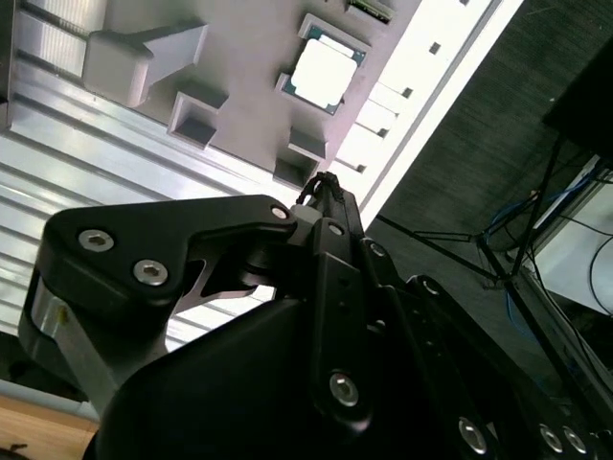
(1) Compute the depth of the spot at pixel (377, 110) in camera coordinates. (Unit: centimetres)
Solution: 33.5
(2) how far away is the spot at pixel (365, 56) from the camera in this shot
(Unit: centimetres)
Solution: 29.4
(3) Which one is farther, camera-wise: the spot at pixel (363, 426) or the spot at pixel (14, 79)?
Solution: spot at pixel (14, 79)
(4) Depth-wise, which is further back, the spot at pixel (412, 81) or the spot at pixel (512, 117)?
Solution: spot at pixel (512, 117)
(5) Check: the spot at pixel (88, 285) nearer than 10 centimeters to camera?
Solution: Yes.
